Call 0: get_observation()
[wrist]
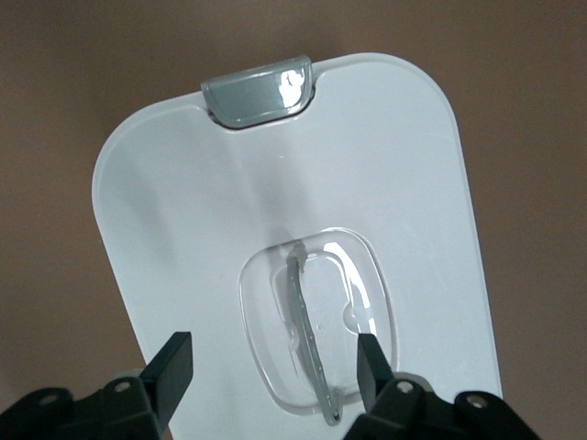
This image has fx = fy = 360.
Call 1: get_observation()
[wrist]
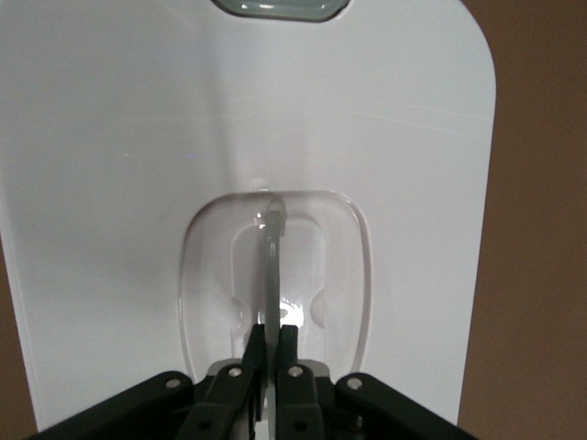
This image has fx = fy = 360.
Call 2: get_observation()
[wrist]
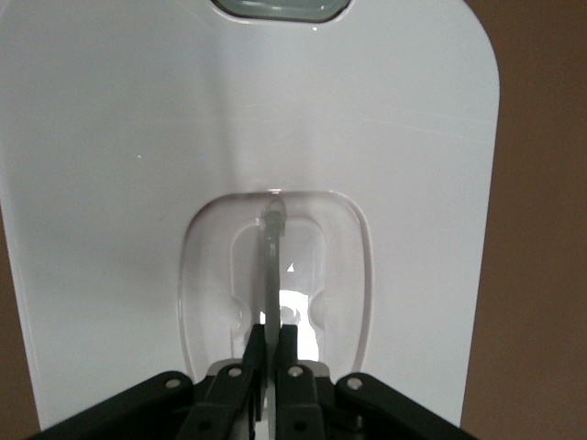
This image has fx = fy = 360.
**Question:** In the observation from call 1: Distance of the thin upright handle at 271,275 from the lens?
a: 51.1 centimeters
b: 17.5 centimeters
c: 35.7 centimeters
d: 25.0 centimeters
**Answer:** b

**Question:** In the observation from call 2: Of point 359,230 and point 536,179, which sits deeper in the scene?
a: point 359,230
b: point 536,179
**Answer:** b

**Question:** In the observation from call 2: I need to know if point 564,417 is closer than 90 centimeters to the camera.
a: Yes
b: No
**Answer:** a

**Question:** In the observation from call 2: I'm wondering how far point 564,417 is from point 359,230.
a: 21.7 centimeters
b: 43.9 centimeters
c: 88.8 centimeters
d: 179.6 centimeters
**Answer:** b

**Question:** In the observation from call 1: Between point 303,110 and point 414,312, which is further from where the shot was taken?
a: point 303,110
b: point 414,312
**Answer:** b

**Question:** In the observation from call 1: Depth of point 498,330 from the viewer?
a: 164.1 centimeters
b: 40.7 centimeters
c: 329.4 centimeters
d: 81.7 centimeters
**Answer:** b

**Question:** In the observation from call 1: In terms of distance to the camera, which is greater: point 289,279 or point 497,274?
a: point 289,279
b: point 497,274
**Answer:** b

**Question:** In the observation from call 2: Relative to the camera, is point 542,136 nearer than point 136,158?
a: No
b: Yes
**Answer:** a

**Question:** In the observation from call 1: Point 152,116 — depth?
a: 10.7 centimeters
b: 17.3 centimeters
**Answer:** b

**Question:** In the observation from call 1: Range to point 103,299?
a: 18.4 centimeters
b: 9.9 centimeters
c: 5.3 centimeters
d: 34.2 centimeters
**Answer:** a

